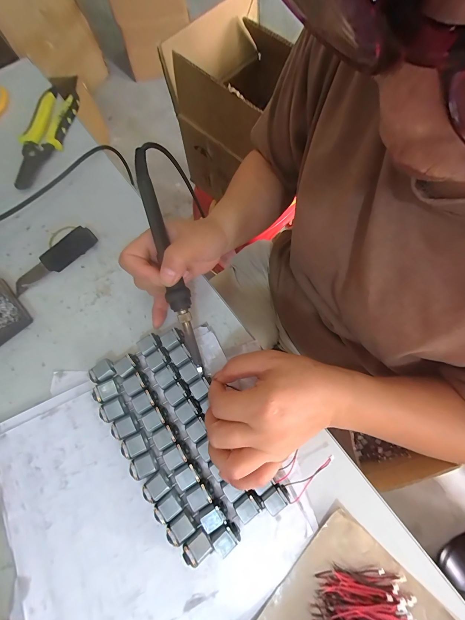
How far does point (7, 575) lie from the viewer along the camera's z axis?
0.23 m

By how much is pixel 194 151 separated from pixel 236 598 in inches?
29.08

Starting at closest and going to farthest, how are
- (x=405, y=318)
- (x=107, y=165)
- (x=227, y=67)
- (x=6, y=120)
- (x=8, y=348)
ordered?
(x=405, y=318), (x=8, y=348), (x=107, y=165), (x=6, y=120), (x=227, y=67)

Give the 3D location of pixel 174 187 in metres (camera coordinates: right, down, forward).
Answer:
(-0.265, -0.554, 1.182)

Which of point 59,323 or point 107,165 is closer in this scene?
point 59,323

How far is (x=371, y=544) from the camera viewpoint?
0.765ft

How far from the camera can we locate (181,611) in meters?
0.22

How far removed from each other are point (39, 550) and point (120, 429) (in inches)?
4.64

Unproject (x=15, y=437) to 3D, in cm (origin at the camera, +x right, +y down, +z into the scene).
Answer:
(-21.2, 12.5, 25.6)

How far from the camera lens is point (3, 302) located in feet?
0.94

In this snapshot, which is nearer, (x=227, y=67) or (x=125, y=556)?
(x=125, y=556)

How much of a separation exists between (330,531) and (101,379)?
0.835ft

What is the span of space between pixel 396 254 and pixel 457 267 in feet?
0.12

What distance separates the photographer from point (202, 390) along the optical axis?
0.26 meters

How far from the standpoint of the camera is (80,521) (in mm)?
237

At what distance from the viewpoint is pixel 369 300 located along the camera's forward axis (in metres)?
0.22

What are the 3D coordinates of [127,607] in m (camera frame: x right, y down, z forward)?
(-0.088, 0.250, 0.219)

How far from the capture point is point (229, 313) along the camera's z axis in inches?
11.56

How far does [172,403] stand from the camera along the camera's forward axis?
25.4cm

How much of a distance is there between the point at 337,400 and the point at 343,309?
0.302 feet

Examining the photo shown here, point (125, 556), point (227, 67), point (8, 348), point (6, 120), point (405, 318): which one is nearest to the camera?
point (405, 318)

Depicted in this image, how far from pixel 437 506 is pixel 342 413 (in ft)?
3.61

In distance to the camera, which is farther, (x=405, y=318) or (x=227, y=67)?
(x=227, y=67)
